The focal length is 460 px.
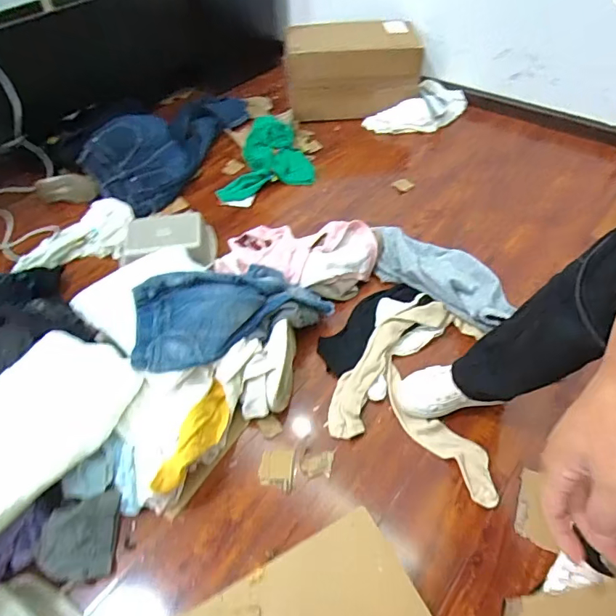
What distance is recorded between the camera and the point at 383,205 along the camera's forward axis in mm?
1426

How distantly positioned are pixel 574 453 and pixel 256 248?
1019 mm

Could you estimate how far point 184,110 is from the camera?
5.892 ft

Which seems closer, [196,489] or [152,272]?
[196,489]

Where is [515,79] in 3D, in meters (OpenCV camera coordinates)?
(0.781, -0.860, 1.720)

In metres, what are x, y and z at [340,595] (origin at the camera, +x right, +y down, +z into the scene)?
(0.053, 0.469, 0.745)

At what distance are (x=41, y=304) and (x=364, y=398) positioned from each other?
0.78m

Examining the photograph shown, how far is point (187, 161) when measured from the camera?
1.62m

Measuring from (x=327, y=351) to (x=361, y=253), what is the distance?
0.993 ft

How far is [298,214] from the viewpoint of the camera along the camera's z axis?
1.45m

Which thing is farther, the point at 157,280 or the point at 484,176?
the point at 484,176

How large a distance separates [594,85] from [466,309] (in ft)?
3.68

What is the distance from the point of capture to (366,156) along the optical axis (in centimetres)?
165.8

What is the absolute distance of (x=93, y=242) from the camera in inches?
53.22

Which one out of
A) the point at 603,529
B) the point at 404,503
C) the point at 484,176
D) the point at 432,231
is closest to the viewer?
the point at 603,529

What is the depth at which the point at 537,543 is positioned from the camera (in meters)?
0.78

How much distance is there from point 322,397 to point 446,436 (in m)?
0.27

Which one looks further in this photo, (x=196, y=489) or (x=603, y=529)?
(x=196, y=489)

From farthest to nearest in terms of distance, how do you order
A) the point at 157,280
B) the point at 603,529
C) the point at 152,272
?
the point at 152,272 → the point at 157,280 → the point at 603,529

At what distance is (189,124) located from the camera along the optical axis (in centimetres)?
176.2

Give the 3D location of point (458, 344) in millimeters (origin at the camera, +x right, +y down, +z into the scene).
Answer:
(348, 85, 1056)

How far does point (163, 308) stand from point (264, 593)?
576mm

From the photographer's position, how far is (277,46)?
253.2 cm
